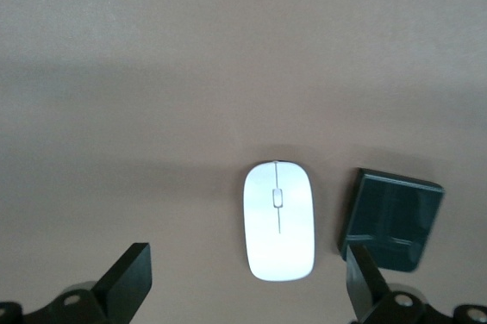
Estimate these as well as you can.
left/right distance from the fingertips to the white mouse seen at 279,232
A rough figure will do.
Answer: It's 2 cm right.
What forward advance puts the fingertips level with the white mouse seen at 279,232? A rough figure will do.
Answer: About 11 cm.
